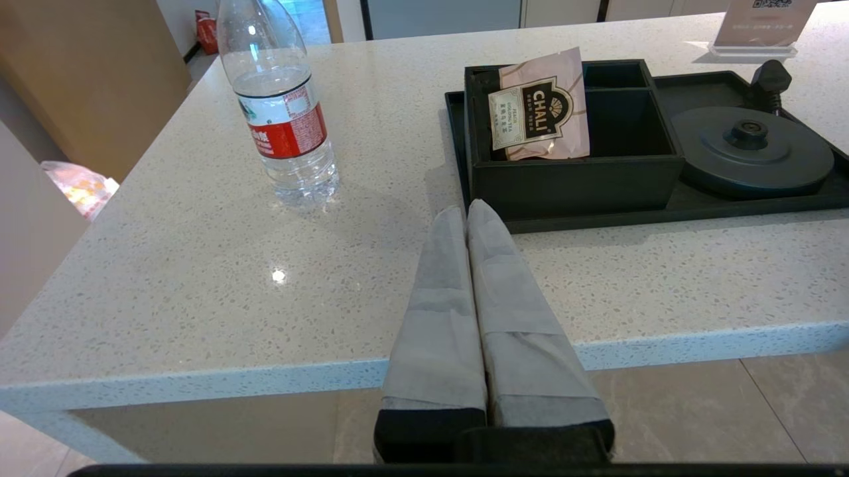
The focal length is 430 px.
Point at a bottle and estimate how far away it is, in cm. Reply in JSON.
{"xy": [261, 44], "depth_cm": 30.3}
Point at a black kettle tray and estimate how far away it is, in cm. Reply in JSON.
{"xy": [700, 90], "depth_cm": 51.2}
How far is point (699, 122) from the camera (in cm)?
43.8
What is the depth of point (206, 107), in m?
0.57
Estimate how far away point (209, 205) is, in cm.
42.5
